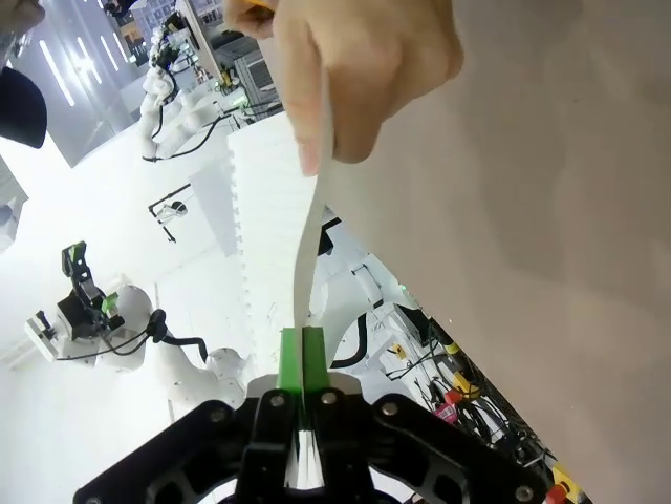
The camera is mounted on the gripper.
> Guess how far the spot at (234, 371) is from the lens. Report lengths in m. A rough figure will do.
0.99 metres
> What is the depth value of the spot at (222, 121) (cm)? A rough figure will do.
233 centimetres
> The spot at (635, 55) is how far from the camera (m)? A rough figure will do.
0.10 metres
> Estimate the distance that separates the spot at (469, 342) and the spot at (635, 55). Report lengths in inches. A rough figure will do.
16 inches
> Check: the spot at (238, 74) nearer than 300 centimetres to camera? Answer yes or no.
Yes
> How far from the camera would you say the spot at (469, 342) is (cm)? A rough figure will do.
45 centimetres
